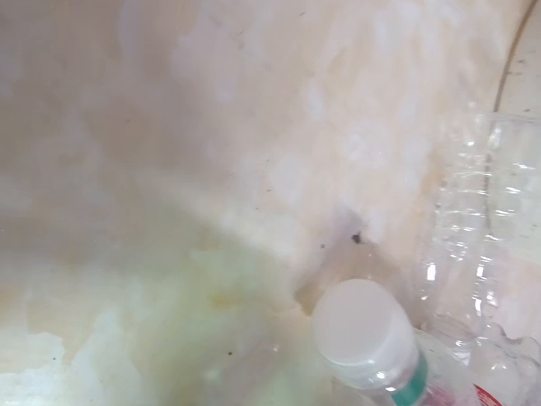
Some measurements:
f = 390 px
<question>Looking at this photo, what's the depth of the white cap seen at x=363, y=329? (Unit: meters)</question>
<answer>0.159m</answer>
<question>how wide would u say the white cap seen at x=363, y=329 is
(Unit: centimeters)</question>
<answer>3.7cm</answer>
